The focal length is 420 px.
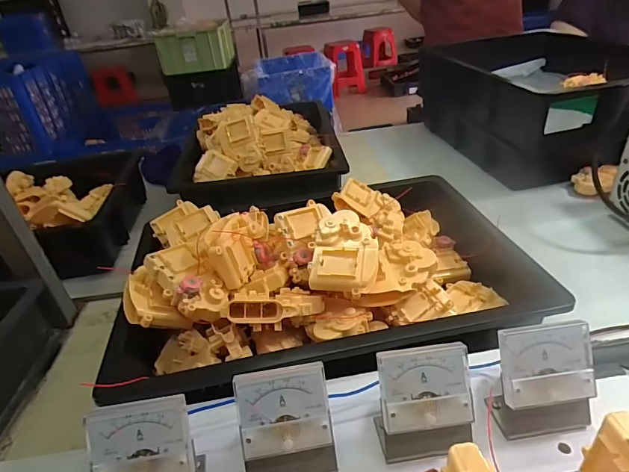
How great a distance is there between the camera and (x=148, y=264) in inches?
17.48

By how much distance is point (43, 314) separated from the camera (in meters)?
0.520

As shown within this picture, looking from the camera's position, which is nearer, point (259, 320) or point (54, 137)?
point (259, 320)

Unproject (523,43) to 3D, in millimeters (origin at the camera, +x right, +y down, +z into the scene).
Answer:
(506, -466, 1010)

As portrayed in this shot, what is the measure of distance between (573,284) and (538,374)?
1.201 feet

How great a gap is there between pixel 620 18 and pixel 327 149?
89.4 centimetres

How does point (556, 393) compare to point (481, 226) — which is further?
point (481, 226)

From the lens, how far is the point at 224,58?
255.4 centimetres

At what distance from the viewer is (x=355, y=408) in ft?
1.124

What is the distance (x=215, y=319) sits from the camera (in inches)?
17.20

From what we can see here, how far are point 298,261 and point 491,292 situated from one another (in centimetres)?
23.1

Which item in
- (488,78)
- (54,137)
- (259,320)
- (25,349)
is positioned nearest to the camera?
(259,320)

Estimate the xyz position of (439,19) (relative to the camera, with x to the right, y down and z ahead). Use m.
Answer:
(0.438, -0.758, 1.461)

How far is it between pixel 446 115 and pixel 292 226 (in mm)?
594

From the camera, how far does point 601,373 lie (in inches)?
17.25

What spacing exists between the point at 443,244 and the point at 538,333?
286mm

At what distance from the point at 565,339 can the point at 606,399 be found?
16.0 centimetres

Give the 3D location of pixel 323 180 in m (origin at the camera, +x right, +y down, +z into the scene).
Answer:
(0.016, -0.102, 0.763)

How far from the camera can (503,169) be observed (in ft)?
2.579

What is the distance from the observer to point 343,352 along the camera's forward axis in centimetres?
34.9

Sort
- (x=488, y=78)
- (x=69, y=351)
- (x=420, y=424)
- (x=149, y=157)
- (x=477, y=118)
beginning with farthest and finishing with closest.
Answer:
1. (x=149, y=157)
2. (x=477, y=118)
3. (x=488, y=78)
4. (x=69, y=351)
5. (x=420, y=424)

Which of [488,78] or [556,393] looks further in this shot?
[488,78]

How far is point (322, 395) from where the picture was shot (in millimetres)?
294
